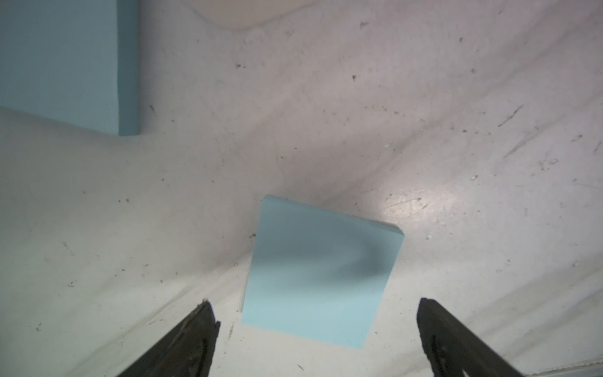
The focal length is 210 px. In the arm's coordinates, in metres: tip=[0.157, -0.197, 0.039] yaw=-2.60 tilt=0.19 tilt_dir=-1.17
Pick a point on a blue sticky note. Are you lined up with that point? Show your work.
Blue sticky note: pixel (323, 258)
Going straight down, the gripper lands at: (310, 271)
Error right in the image ≈ 0.007 m
Error up in the image ≈ 0.008 m
Image right, in the arm's axes = (cos(yaw), sin(yaw)) = (cos(-2.60), sin(-2.60)) = (-0.857, -0.516)
Image up, in the arm's axes = (-sin(yaw), cos(yaw)) = (0.516, -0.857)
Move = error right * image right + error up * image up = 0.007 * (-0.857, -0.516) + 0.008 * (0.516, -0.857) = (-0.002, -0.010) m
New position = tip + move = (0.157, -0.197) + (-0.002, -0.010) = (0.155, -0.207) m
Distance to move = sqrt((-0.002)^2 + (-0.010)^2) = 0.010 m
Lined up (within 0.02 m)? 0.010 < 0.02, so yes
